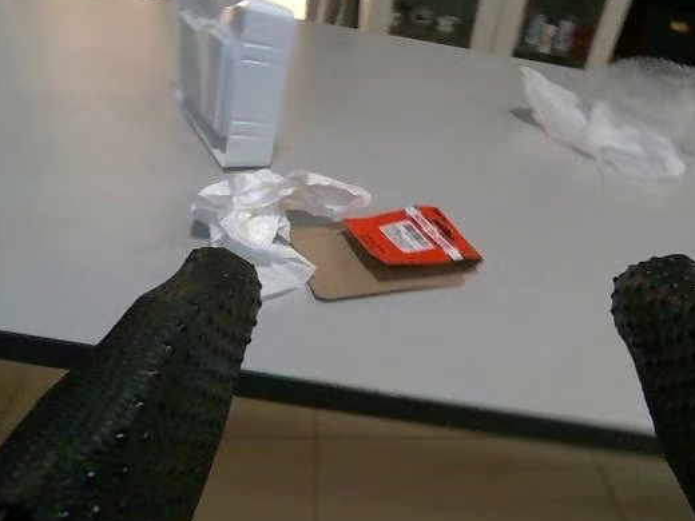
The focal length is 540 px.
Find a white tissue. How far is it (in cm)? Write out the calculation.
Pixel: (636, 151)
Edge pixels: (525, 94), (683, 172)
Size in pixels = √((683 - 525)² + (172 - 94)²) = 176 px
Real size ≈ 16.1 cm
Depth = focal length × real size / size in pixels = 540 × 16.1 / 176 = 49.4 cm
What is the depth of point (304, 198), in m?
0.28
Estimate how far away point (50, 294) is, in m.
0.22
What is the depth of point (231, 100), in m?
0.32
